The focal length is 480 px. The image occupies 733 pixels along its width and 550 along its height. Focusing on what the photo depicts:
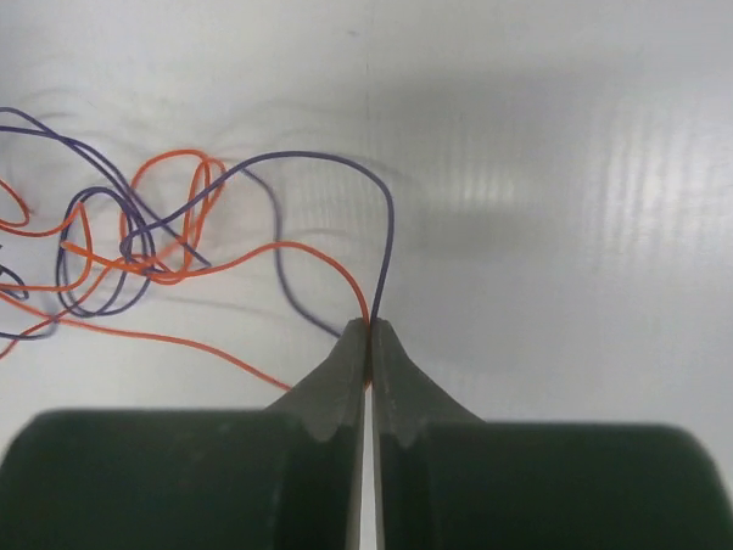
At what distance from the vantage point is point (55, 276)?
24.6 centimetres

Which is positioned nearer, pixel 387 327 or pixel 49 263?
pixel 387 327

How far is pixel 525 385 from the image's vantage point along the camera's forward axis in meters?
0.179

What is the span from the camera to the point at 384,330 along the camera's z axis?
5.28 inches

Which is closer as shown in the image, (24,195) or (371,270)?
(371,270)

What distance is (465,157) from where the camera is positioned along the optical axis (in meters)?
0.174

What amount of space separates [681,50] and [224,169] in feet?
0.568

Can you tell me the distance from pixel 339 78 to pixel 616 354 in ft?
0.479

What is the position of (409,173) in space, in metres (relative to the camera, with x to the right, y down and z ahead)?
(0.017, -0.039, 0.182)

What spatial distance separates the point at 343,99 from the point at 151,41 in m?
0.097

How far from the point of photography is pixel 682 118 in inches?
5.89

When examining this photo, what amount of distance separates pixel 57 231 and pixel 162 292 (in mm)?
68

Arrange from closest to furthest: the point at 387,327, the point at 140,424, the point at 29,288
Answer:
the point at 140,424
the point at 387,327
the point at 29,288

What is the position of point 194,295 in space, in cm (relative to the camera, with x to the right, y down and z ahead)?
(-8.0, 0.9, 22.2)

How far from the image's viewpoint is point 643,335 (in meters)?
0.163

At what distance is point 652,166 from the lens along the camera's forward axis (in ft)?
0.506

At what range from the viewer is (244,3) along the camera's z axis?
0.639 ft

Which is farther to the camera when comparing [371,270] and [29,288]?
[29,288]

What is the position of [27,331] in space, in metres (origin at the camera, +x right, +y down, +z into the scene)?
(-0.184, 0.031, 0.257)

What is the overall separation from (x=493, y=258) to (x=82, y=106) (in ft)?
0.669

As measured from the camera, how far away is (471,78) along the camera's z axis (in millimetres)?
169

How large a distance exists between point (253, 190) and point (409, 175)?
69 mm

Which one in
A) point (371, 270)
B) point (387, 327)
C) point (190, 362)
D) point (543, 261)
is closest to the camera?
point (387, 327)
